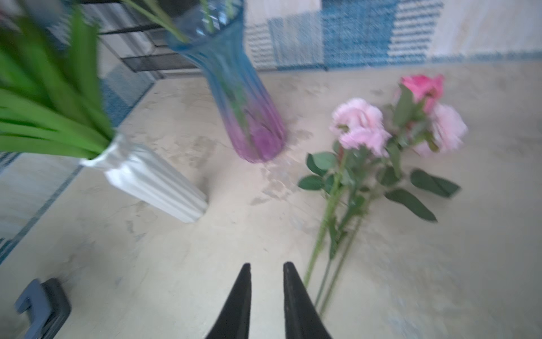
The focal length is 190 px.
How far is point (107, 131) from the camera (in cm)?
20.9
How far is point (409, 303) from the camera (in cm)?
21.8
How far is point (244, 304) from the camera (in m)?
0.069
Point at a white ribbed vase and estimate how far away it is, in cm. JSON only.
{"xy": [136, 170], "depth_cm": 23.8}
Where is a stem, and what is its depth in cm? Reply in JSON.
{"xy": [336, 192], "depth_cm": 30.3}
